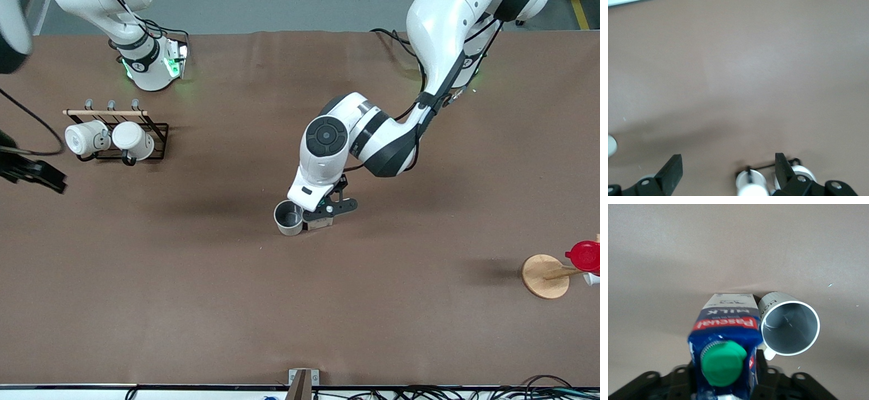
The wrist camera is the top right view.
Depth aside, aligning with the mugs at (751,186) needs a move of 46 mm right and 224 mm down.
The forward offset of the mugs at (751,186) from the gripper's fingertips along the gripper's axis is 263 mm.
